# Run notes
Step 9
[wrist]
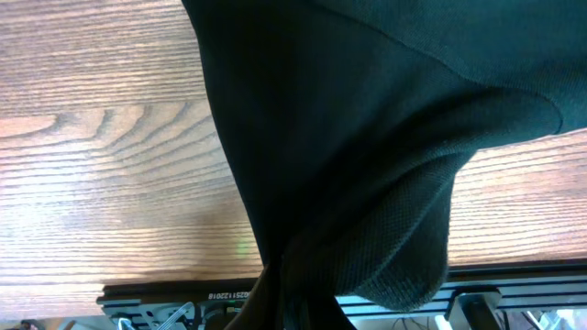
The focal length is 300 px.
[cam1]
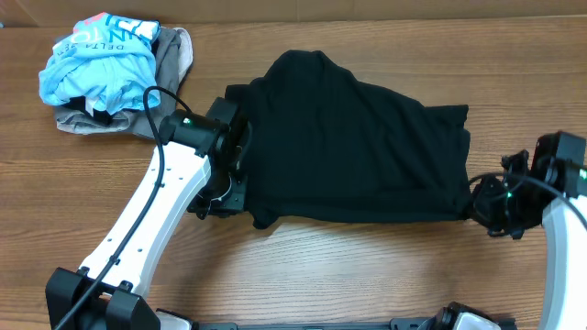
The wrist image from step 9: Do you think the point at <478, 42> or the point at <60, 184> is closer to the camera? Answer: The point at <478, 42>
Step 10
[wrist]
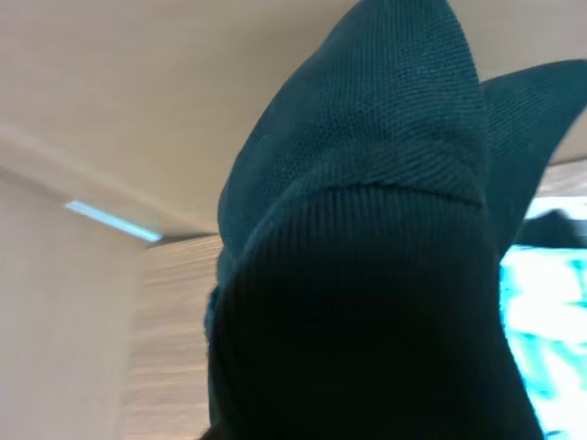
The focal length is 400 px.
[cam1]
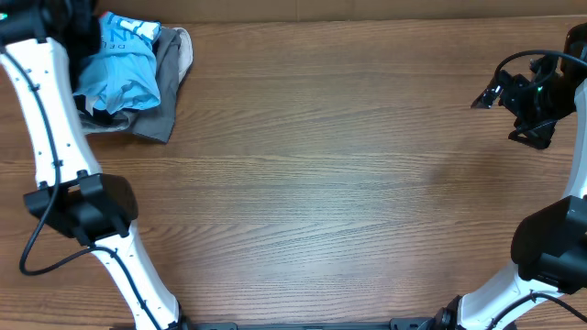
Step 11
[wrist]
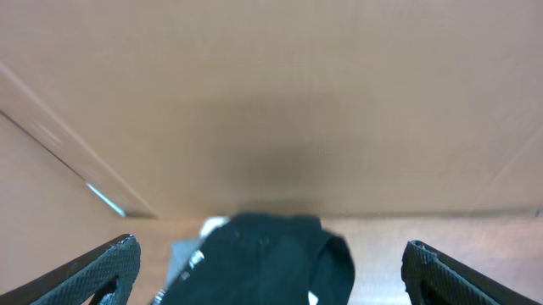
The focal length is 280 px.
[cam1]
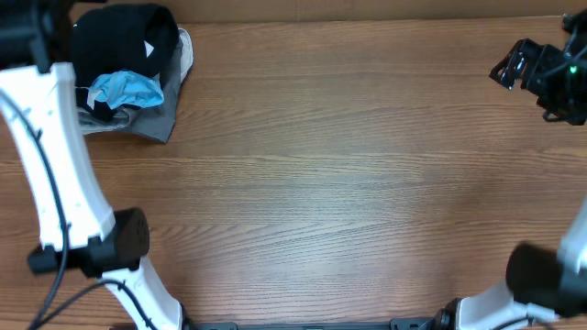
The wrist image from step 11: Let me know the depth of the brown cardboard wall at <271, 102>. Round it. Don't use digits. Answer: Fourteen inches
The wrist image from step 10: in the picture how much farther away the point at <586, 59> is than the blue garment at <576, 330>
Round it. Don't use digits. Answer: Three inches
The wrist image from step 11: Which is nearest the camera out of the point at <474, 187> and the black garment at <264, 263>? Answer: The black garment at <264, 263>
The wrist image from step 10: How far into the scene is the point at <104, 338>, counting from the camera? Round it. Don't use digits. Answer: Nineteen inches
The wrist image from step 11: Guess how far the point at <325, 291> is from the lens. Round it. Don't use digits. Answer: Fourteen inches
